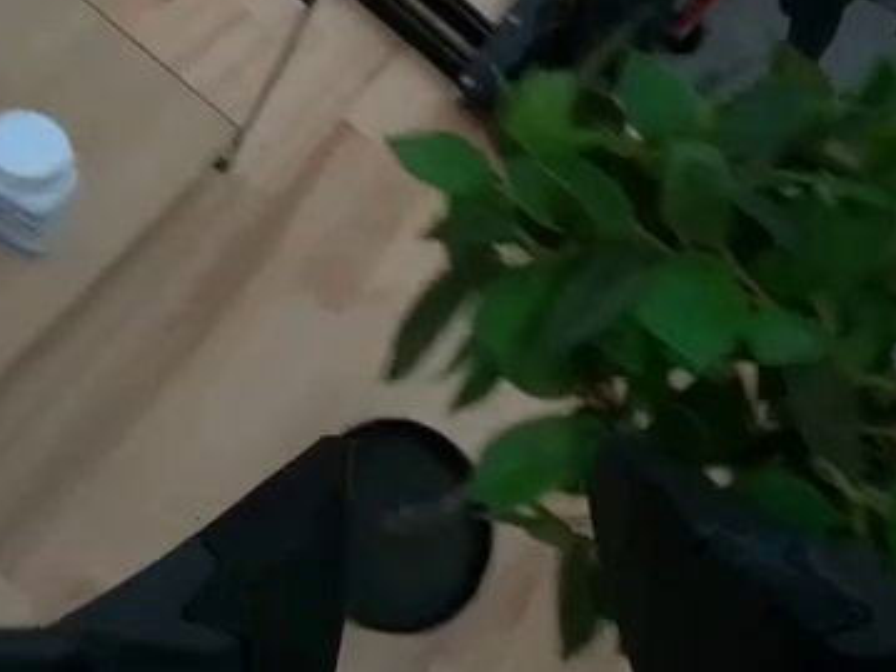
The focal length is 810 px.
Q1. If the white bottle at 18,166 were knocked directly away from the plant, would it slide toward the right or left edge of the picture?
1) right 2) left
A1. 2

Q2. Fill the blank with right or left so the sentence is correct for the camera view: 'The gripper is not to the ___ of the plant.'
1) right 2) left
A2. 1

Q3. To get the white bottle at 18,166 sharp after focusing on the plant, would the focus have to move farther out?
1) yes 2) no
A3. 1

